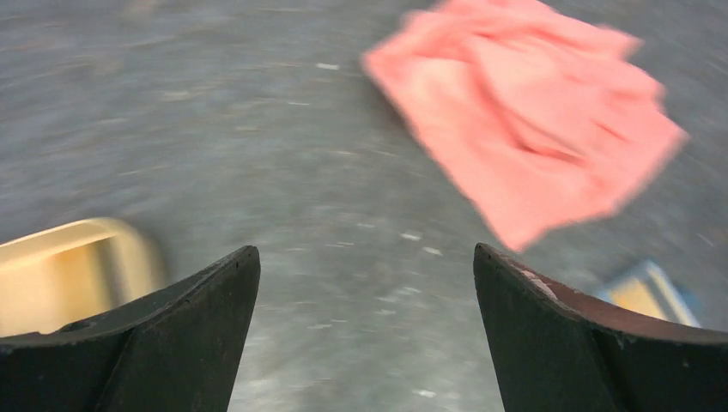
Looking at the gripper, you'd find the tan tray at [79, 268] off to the left in this shot.
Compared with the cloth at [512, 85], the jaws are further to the left in the image.
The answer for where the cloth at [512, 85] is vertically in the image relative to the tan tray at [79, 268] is up.
